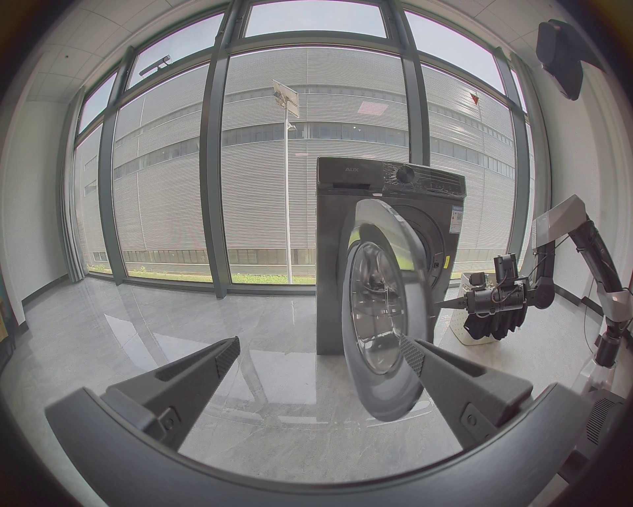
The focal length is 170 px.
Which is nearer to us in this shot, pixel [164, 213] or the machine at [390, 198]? machine at [390, 198]
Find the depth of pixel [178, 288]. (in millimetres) 1283
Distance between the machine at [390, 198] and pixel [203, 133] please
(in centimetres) 120.7
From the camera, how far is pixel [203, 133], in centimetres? 86.2
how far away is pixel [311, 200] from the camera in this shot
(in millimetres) 1161
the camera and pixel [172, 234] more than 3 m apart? No.
